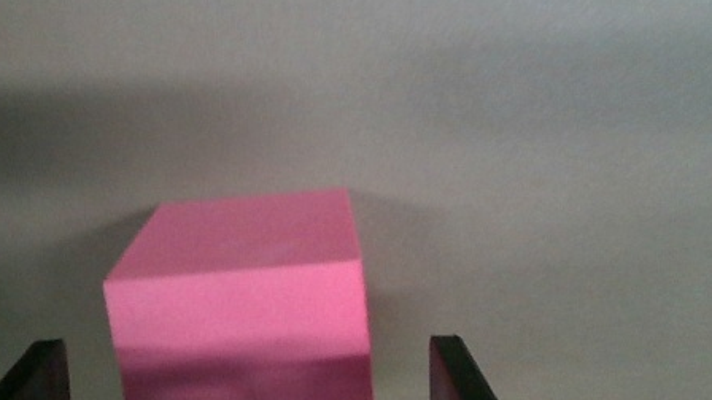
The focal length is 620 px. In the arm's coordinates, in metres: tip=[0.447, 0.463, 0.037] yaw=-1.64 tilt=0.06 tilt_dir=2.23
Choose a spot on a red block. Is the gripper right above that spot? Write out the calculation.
Red block: at (242, 351)
Spot straight below the gripper: (250, 346)
Gap right in the image ≈ 0.001 m
Gap up in the image ≈ 0.013 m
Image right, in the arm's axes = (cos(yaw), sin(yaw)) = (cos(-1.64), sin(-1.64)) = (-0.069, -0.998)
Image up, in the arm's axes = (-sin(yaw), cos(yaw)) = (0.998, -0.069)
Move = gap right × image right + gap up × image up = 0.001 × (-0.069, -0.998) + 0.013 × (0.998, -0.069) = (0.013, -0.002) m
New position = tip + move = (0.447, 0.463) + (0.013, -0.002) = (0.460, 0.461) m
Length of the move = √(0.013² + (-0.002)²) = 0.013 m
Lined up (within 0.02 m)? 0.013 < 0.02, so yes
